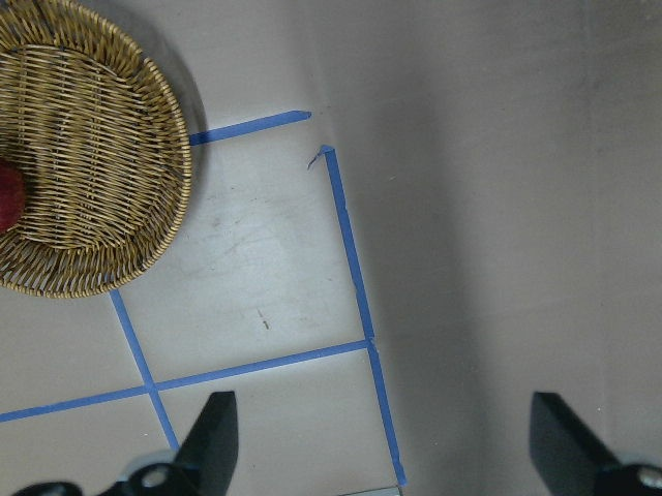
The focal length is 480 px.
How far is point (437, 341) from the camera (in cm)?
50.4
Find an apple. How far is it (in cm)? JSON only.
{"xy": [12, 188], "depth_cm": 39.7}
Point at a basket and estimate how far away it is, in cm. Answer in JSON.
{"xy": [95, 136], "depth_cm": 42.3}
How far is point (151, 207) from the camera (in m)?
0.441
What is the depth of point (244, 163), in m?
0.441
